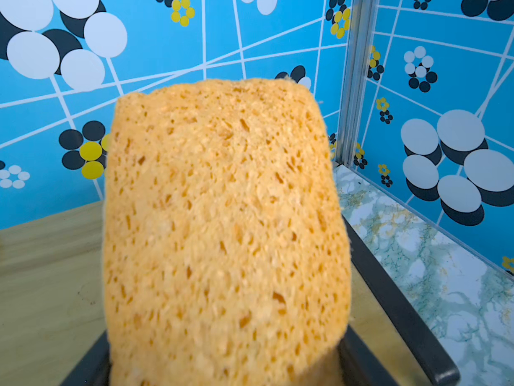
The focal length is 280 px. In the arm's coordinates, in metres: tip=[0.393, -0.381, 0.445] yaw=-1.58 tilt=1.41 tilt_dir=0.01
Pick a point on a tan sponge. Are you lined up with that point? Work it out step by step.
Tan sponge: at (222, 230)
Where the gripper would land, going straight down: (226, 322)
Error right in the picture ~ 0.005 m
Error up in the picture ~ -0.004 m
Picture right, in the arm's axes = (cos(yaw), sin(yaw)) = (cos(-1.58), sin(-1.58)) = (-0.009, -1.000)
Picture up, in the arm's axes = (-sin(yaw), cos(yaw)) = (1.000, -0.009)
Move = error right * picture right + error up * picture up = 0.005 * (-0.009, -1.000) + (-0.004) * (1.000, -0.009) = (-0.004, -0.005) m
Target = tip + move = (0.393, -0.381) + (-0.004, -0.005) = (0.389, -0.386) m
Distance to move = sqrt((-0.004)**2 + (-0.005)**2) = 0.006 m
Lined up (within 0.02 m)? 0.006 < 0.02, so yes
